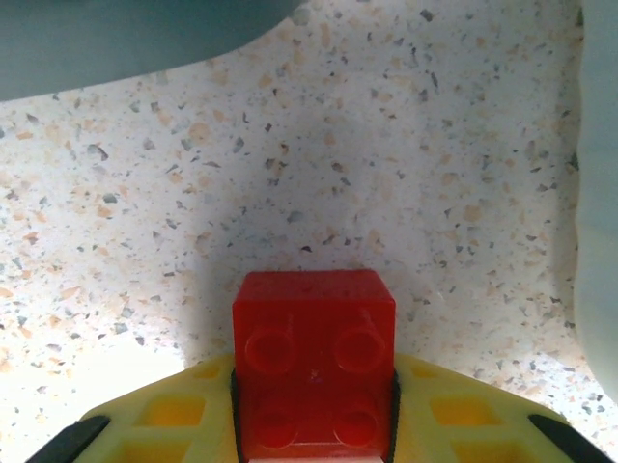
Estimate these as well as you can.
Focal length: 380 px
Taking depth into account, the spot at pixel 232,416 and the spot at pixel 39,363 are 0.06 metres apart.
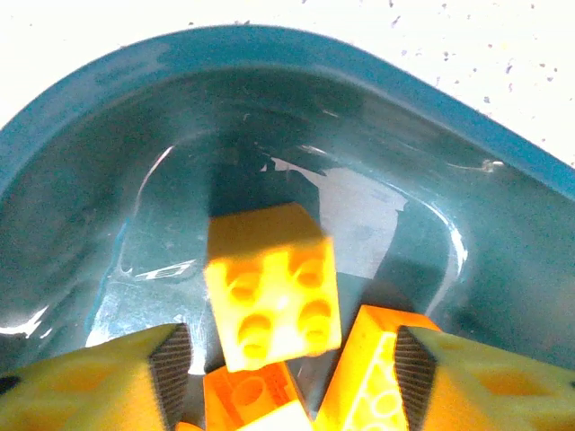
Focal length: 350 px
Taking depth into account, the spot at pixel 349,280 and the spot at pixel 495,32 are 0.11 metres apart.
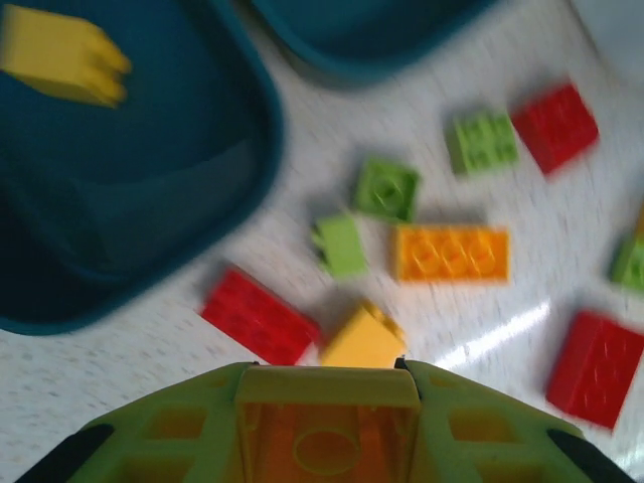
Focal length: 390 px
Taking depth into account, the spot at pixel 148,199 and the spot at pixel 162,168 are 0.02 metres apart.
